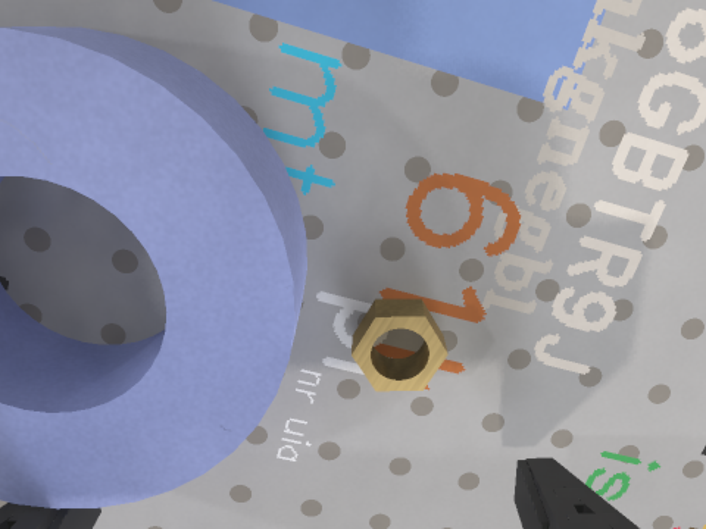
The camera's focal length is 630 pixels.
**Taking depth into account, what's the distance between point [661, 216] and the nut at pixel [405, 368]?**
46mm

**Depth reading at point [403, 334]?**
Approximately 103mm.

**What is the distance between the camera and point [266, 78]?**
Estimated at 89mm.

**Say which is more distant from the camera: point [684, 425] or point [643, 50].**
Looks like point [684, 425].

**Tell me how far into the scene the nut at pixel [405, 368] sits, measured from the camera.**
Looks like 101mm.

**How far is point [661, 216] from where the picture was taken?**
The camera is 95mm from point [661, 216].

